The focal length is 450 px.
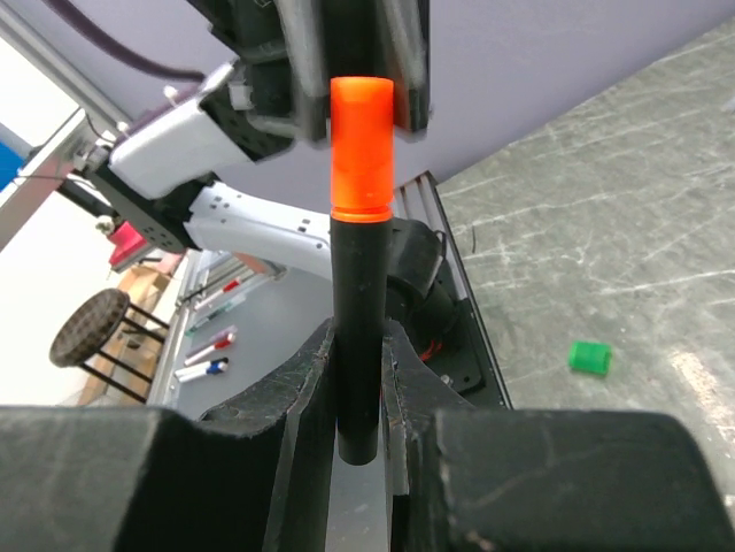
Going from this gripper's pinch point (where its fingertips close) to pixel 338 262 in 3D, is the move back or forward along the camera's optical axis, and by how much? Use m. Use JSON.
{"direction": "back", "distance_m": 0.033}

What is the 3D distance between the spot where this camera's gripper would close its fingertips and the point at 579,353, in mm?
316

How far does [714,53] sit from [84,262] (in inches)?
108.35

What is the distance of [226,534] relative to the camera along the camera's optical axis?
0.048 metres

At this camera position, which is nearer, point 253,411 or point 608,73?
point 253,411

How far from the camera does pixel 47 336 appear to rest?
212.4 cm

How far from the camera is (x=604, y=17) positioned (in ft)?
1.922

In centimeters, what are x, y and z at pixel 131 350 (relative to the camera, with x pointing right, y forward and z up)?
(-111.2, 203.5, -34.8)

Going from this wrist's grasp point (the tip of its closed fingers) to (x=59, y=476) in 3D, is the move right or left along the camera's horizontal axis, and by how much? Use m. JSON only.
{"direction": "left", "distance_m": 0.017}

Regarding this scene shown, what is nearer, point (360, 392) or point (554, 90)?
point (360, 392)

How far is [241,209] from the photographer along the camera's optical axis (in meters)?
0.461

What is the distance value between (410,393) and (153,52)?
0.635 metres

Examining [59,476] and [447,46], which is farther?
[447,46]

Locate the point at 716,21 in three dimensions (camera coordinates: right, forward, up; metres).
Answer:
(0.453, 0.596, 0.336)

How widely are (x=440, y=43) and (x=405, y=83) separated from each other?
555 mm

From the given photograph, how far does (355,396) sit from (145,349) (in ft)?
7.234

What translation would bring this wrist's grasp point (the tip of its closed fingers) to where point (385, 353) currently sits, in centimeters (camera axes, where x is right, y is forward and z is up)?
(0.8, -3.8, -0.1)

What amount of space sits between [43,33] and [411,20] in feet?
2.047

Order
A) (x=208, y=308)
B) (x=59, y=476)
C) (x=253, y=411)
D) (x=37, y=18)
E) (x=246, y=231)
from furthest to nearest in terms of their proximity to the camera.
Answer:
1. (x=208, y=308)
2. (x=37, y=18)
3. (x=246, y=231)
4. (x=253, y=411)
5. (x=59, y=476)

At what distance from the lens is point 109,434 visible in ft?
0.110

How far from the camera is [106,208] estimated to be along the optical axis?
1229mm

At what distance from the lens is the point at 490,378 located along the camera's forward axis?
44.5cm

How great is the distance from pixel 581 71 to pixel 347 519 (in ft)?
2.101

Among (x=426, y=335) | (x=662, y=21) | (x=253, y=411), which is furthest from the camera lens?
(x=662, y=21)

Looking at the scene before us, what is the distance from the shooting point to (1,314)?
6.632 ft

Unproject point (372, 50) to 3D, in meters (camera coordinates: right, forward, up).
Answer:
(-0.001, 0.121, 0.060)

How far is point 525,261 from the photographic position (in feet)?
1.682
